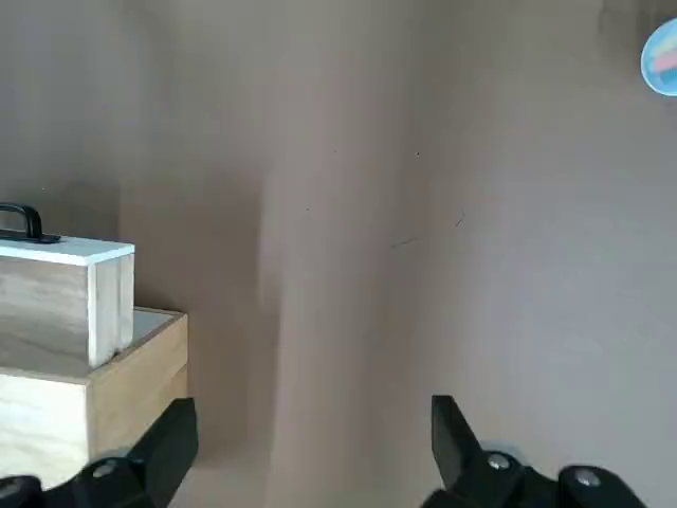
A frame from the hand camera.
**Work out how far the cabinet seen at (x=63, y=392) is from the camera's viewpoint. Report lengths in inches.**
15.0 inches

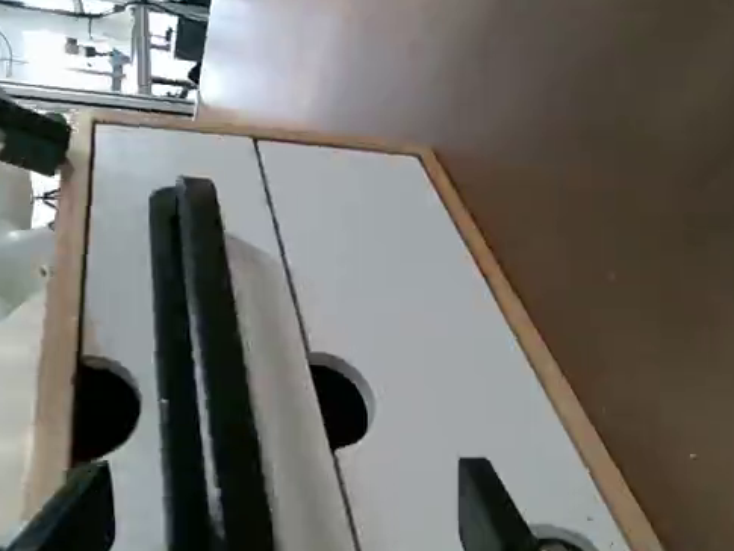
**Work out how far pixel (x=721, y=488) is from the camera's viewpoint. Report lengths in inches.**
7.8 inches

